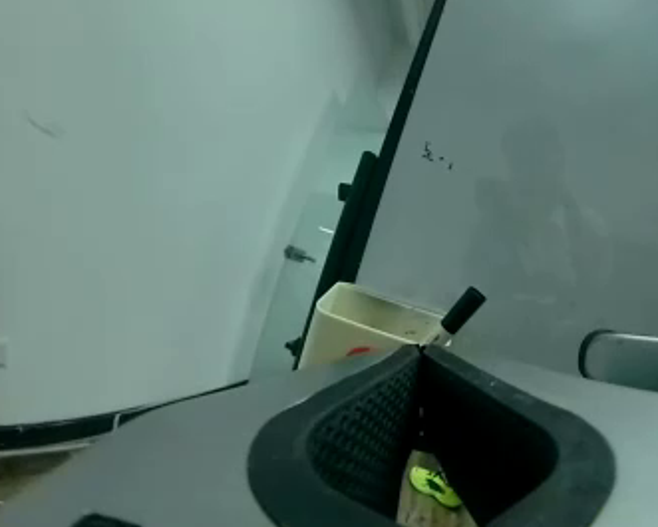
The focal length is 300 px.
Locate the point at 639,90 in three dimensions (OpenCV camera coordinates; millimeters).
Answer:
(481, -263, 258)

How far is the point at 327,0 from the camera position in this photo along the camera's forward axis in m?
1.615

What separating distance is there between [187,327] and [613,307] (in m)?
1.831

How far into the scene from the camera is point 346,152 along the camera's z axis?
2.514 m

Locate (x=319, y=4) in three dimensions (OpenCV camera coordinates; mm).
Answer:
(-172, -1673, 1581)

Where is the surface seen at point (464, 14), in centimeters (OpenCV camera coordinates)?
(21.3, -43.2, 37.3)

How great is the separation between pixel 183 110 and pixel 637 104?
1.554m

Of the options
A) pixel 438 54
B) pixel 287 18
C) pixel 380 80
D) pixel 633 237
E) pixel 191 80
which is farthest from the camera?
pixel 380 80

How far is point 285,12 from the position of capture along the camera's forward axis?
141.6 cm

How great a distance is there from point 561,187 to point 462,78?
0.224m

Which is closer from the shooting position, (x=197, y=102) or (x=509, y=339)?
(x=509, y=339)

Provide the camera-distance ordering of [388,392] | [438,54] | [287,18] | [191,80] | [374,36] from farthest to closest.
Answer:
1. [374,36]
2. [287,18]
3. [191,80]
4. [438,54]
5. [388,392]

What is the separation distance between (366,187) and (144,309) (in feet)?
4.691

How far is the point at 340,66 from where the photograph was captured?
2.040m

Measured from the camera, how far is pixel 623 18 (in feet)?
0.867

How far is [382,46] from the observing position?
2.423 metres

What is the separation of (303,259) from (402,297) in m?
1.905

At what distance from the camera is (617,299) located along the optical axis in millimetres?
266

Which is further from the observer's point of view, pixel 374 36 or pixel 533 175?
pixel 374 36

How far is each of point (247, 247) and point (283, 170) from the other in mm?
544

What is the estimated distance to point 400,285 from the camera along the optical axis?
1.185 feet

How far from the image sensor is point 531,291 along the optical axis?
0.306 meters
